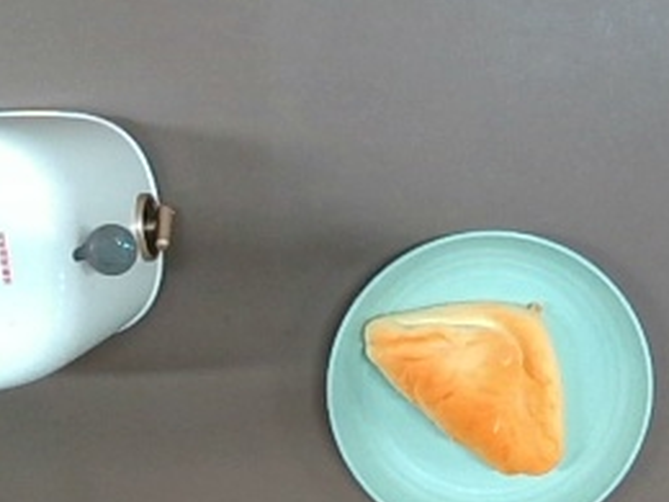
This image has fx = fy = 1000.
Tell me the distance from the viewpoint to point (x=562, y=390). No need to be exact. 61 cm
How far are the toaster button located at (x=106, y=245) and point (x=394, y=271) from each other? No need to be exact. 19 cm
I'd like to know which is nearer the camera: the toaster button located at (x=106, y=245) or point (x=343, y=42). the toaster button located at (x=106, y=245)
